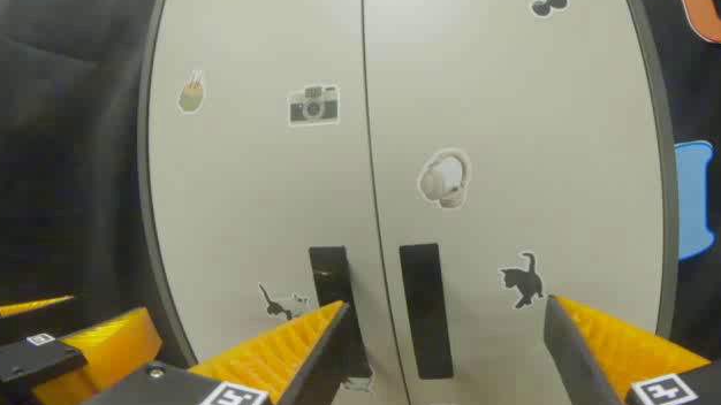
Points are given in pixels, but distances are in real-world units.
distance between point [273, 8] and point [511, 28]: 17 centimeters
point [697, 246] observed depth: 41 centimeters
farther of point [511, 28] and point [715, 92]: point [715, 92]
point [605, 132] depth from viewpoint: 18 centimeters
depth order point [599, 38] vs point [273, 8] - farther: point [273, 8]
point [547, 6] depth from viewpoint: 18 centimeters
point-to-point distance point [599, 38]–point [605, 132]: 7 centimeters
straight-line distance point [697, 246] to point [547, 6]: 53 centimeters
